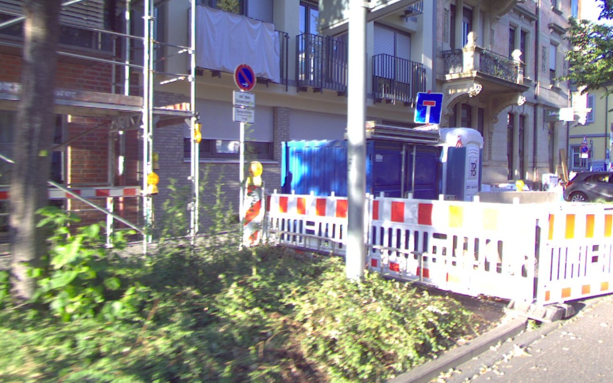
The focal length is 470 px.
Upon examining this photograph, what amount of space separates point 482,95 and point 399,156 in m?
13.0

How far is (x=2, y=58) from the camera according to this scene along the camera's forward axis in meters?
7.51

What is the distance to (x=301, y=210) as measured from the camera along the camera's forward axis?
7.30 m

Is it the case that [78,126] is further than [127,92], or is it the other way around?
[78,126]

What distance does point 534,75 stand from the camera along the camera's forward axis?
2185 cm

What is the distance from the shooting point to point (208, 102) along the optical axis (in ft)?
33.9

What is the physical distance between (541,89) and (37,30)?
23333 millimetres

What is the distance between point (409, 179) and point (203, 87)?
5.08 m

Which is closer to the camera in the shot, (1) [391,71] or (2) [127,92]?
(2) [127,92]

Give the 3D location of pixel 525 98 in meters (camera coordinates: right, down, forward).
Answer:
(9.85, -4.03, 21.17)

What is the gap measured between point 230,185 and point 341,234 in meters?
4.33

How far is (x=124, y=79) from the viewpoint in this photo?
885 centimetres

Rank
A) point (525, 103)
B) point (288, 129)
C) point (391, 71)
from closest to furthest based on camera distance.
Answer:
point (288, 129), point (391, 71), point (525, 103)

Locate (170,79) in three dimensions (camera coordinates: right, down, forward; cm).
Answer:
(-279, -220, 950)

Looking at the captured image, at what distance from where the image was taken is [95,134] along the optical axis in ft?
28.2

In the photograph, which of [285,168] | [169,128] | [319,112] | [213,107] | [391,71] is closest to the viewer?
[285,168]

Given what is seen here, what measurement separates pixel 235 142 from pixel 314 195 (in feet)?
19.3

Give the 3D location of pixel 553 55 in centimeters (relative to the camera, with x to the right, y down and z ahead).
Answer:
(1232, -652, 2342)

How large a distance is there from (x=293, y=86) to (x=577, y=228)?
7.61 m

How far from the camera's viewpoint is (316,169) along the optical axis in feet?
24.8

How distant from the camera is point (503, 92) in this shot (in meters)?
18.6

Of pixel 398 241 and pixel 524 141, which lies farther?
pixel 524 141

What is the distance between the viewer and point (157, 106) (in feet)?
27.7
